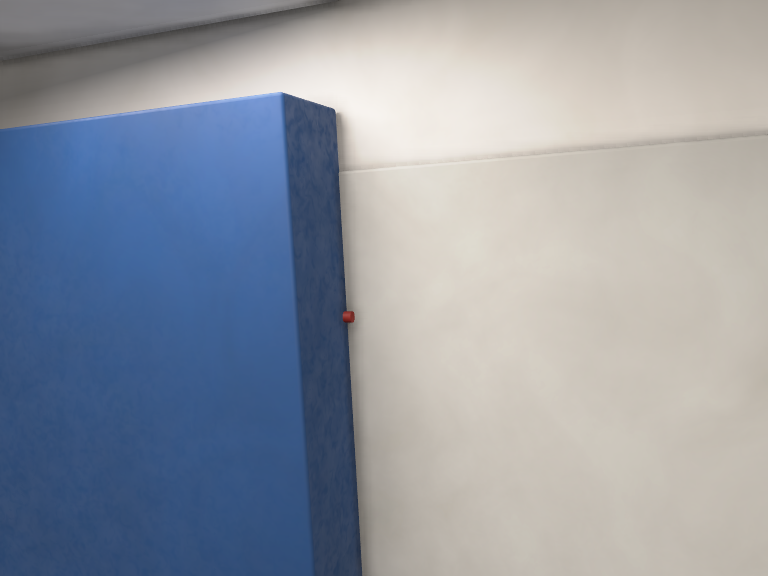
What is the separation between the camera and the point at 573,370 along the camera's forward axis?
1.595 meters

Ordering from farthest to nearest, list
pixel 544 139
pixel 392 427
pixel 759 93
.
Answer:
1. pixel 392 427
2. pixel 544 139
3. pixel 759 93

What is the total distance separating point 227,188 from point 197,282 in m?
0.221

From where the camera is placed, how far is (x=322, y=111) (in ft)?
5.481

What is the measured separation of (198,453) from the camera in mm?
1655

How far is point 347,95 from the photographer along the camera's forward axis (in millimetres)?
1744

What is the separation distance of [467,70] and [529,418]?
2.601 ft

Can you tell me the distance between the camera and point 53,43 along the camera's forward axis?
196.1 centimetres

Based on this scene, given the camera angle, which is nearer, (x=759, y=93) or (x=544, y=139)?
(x=759, y=93)

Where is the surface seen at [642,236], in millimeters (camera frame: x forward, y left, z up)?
(1518, -537, 107)

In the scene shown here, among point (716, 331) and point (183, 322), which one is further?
point (183, 322)

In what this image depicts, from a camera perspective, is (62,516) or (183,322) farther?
(62,516)

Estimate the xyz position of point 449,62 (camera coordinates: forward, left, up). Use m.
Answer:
(1.649, -0.148, 0.509)

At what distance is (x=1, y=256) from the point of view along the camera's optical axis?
1.810 metres

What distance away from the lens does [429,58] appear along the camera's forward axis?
1664mm

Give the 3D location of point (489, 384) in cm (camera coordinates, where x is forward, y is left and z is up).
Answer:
(166.5, -24.1, -22.0)

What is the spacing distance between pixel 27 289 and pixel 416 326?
957 mm

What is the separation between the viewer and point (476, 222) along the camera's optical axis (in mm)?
1640

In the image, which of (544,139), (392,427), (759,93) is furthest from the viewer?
(392,427)

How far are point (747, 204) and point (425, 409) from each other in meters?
0.818

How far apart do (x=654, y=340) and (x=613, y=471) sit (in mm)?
302

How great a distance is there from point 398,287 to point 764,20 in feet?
3.041

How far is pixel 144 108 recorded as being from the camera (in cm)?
195.2
